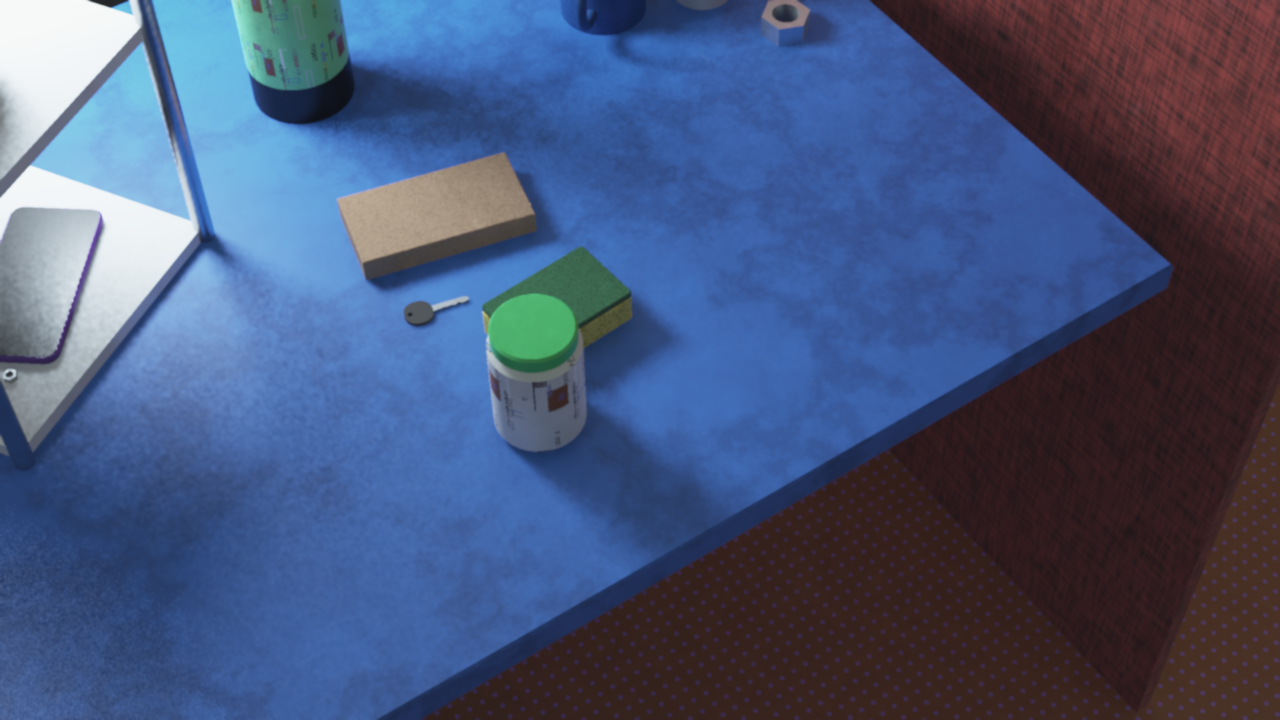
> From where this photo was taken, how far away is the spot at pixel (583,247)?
1.50 metres.
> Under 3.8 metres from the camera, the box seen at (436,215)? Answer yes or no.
Yes.
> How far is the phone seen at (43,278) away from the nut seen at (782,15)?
0.68 metres.
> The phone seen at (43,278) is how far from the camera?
1.50 metres.
